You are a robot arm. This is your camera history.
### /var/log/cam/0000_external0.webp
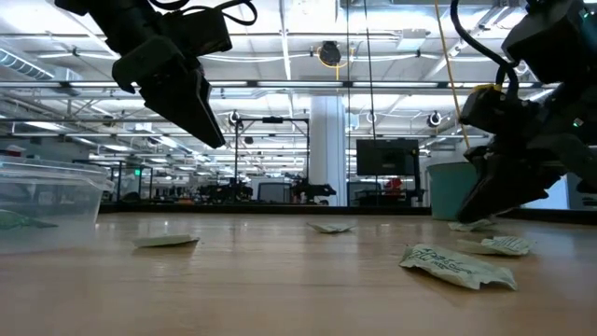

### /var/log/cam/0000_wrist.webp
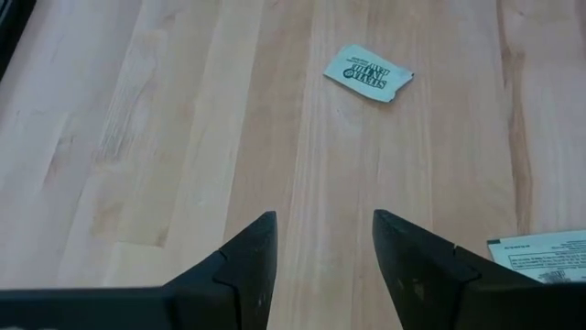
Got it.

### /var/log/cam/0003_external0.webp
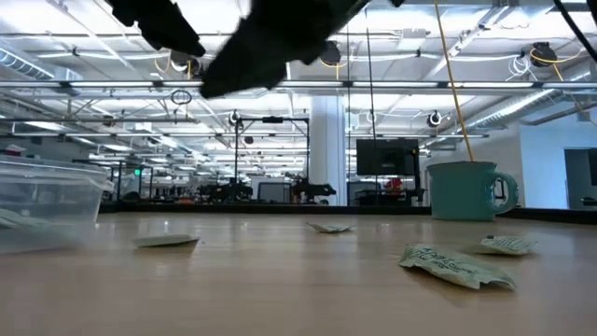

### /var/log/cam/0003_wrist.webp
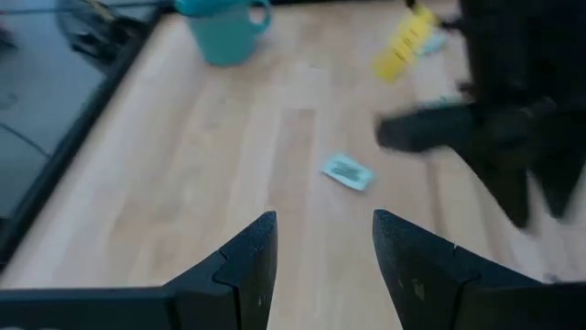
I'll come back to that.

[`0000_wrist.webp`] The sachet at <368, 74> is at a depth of 224 millimeters.
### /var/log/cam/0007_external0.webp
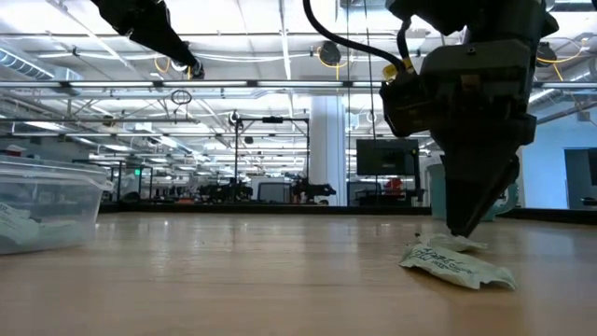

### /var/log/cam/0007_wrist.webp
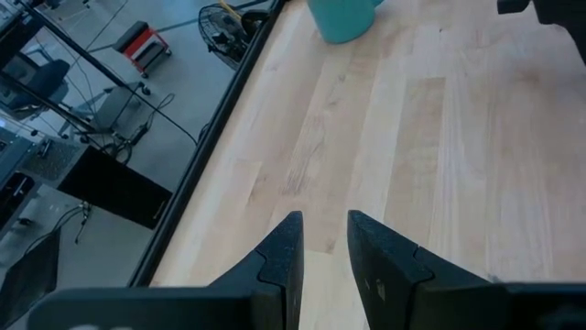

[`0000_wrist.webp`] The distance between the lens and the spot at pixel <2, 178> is 284 millimeters.
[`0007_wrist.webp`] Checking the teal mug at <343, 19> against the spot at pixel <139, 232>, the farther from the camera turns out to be the spot at pixel <139, 232>.
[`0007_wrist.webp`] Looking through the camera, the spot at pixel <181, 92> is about 2716 millimeters away.
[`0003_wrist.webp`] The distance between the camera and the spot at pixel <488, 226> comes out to 304 millimeters.
